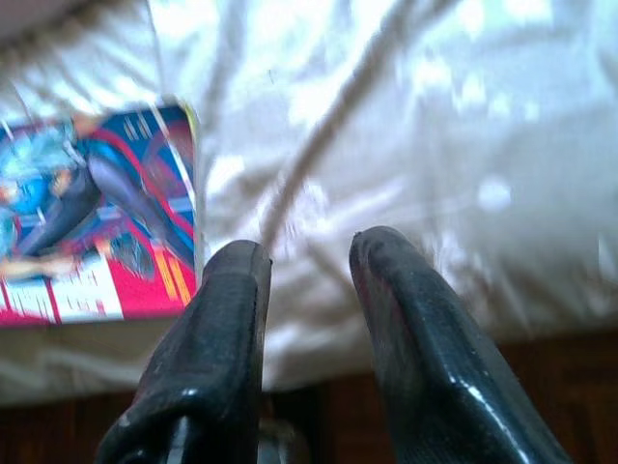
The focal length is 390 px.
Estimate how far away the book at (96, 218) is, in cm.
28.4
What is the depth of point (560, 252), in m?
0.258
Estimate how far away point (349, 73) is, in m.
0.270
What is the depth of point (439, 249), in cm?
26.4
